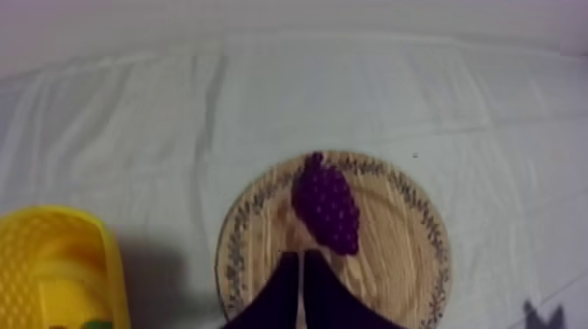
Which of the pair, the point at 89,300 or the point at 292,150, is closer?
the point at 89,300

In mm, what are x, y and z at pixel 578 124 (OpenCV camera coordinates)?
(707, -106, 613)

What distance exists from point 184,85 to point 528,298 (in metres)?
0.693

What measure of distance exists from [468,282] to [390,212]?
0.170m

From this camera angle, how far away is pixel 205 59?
0.562 m

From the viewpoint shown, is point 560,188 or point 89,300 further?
point 560,188

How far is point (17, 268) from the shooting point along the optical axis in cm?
31.8

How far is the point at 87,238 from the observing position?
0.356 meters

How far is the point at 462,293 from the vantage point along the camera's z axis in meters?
0.441

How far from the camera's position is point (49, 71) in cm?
50.3

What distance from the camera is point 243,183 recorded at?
0.488 metres

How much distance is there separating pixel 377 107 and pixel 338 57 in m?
0.126

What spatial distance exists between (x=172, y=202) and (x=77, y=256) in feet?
0.534

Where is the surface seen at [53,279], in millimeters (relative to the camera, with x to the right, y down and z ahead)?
(-343, 161, 375)

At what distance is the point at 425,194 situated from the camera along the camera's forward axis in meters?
0.502

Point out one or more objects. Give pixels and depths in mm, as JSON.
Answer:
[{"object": "grapes", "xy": [326, 206], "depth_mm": 455}, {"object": "basket", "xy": [49, 268], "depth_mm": 372}]

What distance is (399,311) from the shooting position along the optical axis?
425 mm
